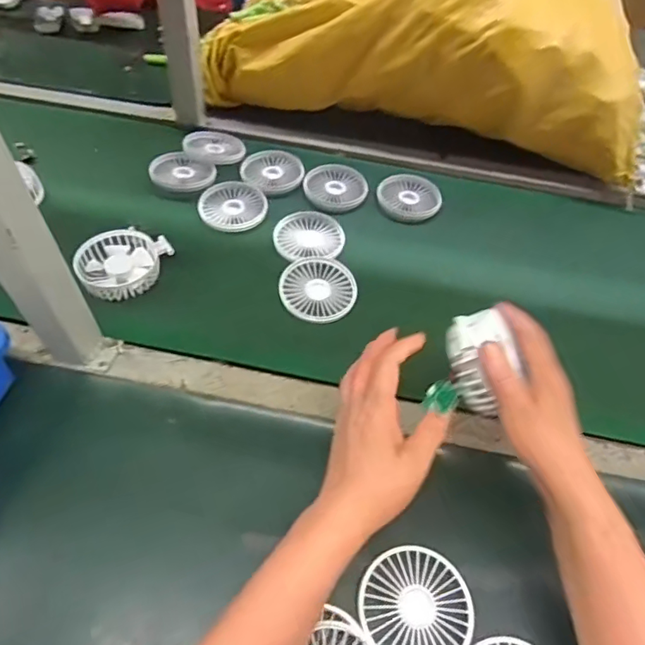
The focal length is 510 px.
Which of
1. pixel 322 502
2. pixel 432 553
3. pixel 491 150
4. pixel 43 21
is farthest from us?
pixel 43 21

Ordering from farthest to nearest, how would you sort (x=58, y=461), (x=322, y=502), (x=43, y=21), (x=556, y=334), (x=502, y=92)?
(x=43, y=21) → (x=502, y=92) → (x=556, y=334) → (x=58, y=461) → (x=322, y=502)

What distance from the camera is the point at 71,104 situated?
0.784 meters

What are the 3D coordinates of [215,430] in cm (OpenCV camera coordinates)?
(-9.6, 9.7, 45.5)

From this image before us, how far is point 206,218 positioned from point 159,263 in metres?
0.101

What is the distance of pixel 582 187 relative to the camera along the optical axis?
743 millimetres

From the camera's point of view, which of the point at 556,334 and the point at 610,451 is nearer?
the point at 610,451

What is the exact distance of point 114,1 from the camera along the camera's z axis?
2.903 feet

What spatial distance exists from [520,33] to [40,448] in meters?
0.733

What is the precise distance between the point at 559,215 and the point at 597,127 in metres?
0.122

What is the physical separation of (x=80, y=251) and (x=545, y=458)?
20.38 inches

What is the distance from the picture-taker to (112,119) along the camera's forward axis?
0.770m

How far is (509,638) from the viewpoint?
0.383 meters

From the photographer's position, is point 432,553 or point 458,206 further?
point 458,206

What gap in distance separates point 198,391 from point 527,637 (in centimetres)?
34.6

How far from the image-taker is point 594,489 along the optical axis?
1.140ft

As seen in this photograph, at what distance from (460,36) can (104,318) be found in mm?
567

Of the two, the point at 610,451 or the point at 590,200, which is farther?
the point at 590,200

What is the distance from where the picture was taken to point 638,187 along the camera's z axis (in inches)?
28.83

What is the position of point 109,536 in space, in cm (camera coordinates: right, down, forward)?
(-20.0, 20.0, 47.3)

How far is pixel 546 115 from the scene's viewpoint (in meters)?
0.689

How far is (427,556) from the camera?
41.4cm

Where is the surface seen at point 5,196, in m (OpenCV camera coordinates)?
(-0.230, -0.091, 0.366)
